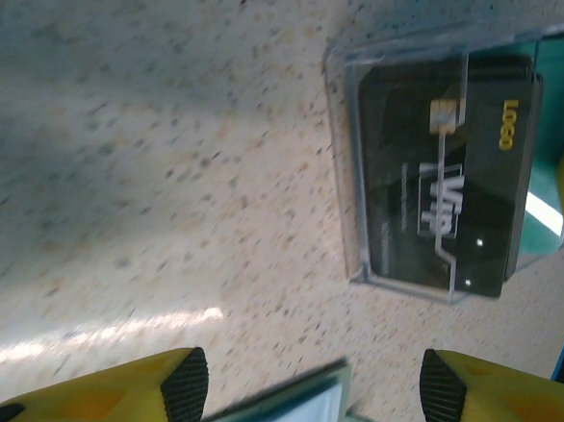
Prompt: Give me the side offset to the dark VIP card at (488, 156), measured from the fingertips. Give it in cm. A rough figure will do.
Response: 6 centimetres to the right

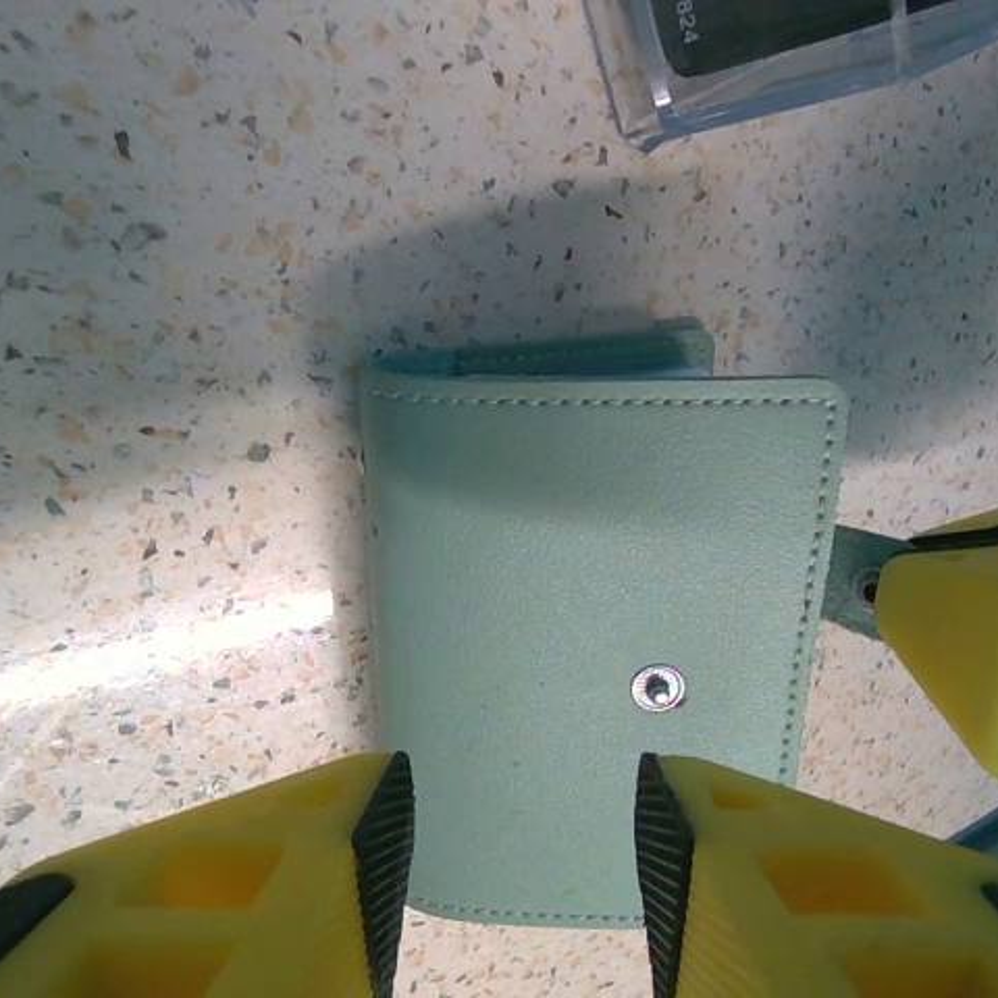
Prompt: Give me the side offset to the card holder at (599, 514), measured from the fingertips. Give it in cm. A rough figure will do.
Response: 1 centimetre to the right

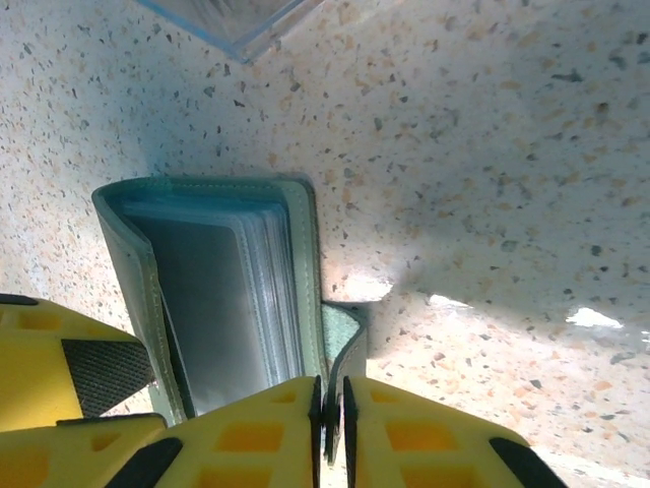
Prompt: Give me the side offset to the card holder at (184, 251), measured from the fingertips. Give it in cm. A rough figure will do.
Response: 5 centimetres to the left

